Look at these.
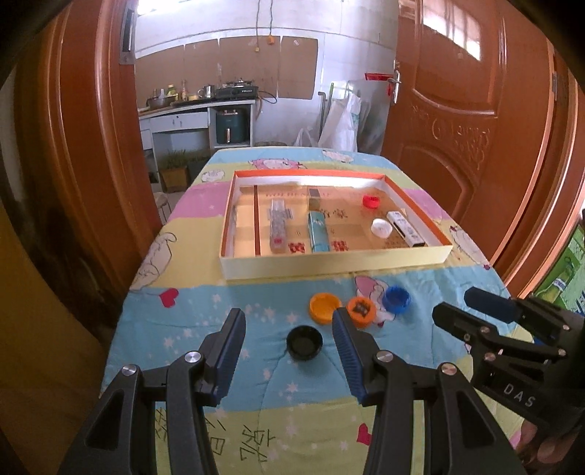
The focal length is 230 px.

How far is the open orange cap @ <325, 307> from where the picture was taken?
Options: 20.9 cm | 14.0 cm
20.9 cm

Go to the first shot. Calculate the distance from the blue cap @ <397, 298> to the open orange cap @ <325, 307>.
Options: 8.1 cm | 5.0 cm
8.1 cm

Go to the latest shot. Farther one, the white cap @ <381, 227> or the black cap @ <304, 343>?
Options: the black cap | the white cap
the white cap

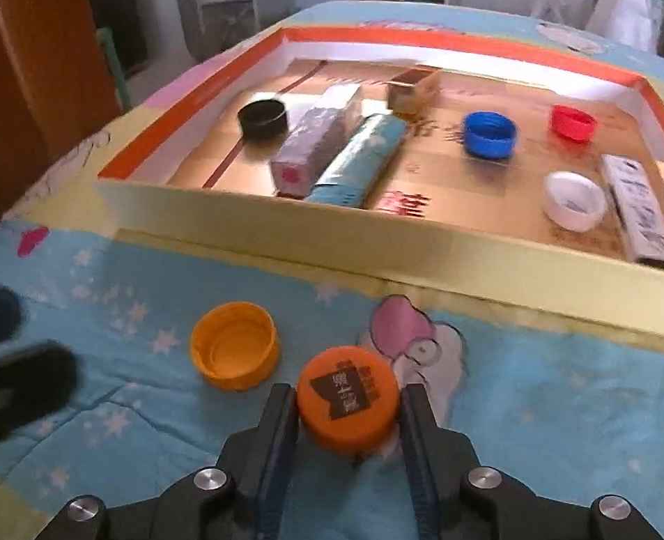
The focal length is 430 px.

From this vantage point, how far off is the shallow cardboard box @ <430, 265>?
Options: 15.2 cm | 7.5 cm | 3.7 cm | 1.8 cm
15.2 cm

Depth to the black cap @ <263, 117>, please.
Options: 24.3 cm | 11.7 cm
24.3 cm

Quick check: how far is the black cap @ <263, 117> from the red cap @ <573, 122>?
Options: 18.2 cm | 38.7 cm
18.2 cm

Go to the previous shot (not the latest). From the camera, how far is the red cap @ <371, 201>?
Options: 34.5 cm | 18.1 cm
34.5 cm

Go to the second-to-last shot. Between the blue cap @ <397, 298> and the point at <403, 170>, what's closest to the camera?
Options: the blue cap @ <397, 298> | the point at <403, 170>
the blue cap @ <397, 298>

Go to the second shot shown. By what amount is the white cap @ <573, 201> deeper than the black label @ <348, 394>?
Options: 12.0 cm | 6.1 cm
6.1 cm

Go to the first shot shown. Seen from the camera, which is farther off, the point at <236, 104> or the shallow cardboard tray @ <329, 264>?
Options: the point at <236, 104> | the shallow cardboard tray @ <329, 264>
the point at <236, 104>

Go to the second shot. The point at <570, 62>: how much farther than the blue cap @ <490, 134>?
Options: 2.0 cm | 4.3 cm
4.3 cm

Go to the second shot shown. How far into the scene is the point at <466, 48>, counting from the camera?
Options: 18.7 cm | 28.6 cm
28.6 cm

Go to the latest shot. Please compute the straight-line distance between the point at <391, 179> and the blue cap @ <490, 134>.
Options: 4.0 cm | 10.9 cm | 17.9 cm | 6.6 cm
6.6 cm

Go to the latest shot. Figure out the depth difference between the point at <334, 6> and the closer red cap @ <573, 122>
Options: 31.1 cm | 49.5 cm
31.1 cm

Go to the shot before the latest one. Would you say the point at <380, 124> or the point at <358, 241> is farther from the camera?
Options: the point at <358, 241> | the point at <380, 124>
the point at <380, 124>

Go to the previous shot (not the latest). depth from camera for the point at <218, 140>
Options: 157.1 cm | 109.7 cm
157.1 cm

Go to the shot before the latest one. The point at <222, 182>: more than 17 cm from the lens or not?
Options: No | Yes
Yes

